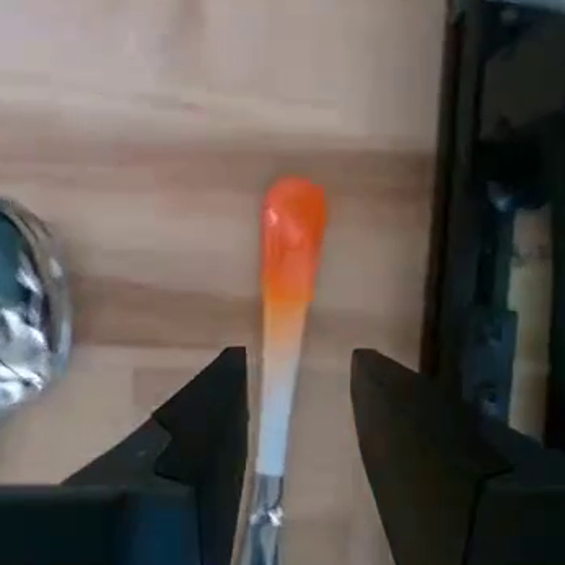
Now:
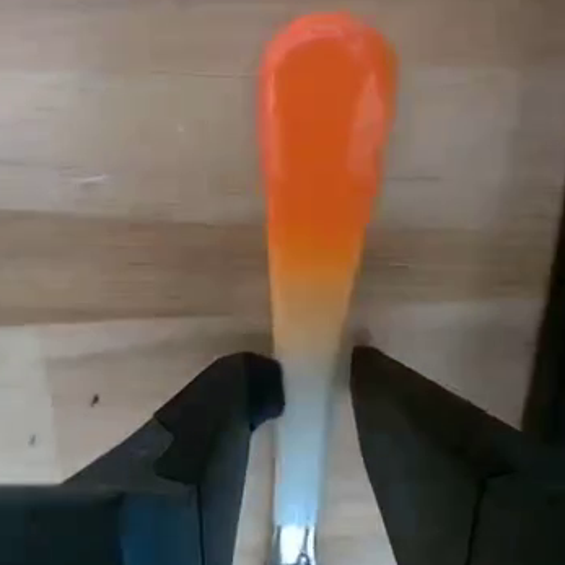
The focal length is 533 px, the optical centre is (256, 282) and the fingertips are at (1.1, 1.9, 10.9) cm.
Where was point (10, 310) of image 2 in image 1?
[121, 337]
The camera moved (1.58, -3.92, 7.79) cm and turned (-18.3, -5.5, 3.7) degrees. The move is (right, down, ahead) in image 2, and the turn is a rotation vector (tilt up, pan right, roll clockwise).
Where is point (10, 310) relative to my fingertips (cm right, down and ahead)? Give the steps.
In image 1: (121, 337)
Lens distortion: small
Corrected for the turn = (121, 337) rotated by (18.3, 5.5, -3.7) degrees = (171, 172)
Disparity in x = 171 - 10 = 161 px
Pixels from centre = 171 - 256 = -85 px
Depth = (focal length × move right - pixels from centre × move ahead) / disparity = (533 × 1.58 - (-85) × 7.79) / 161 = (842.14 - (-662.15)) / 161 = 1504.29 / 161 = 9.3 cm
Right of the camera = (x - centre x) × depth / focal length = (10 - 256) × 9.3 / 533 = -4.3 cm
Down from the camera = (y - centre y) × depth / focal length = (310 - 282) × 9.3 / 533 = 0.5 cm
From the fingertips = (right, down, depth) - fingertips = (-4.3, 0.5, 9.3) - (1.1, 1.9, 10.9) = (-5.4, -1.4, -1.6) cm
If I closed now, would that point be between the fingertips? no
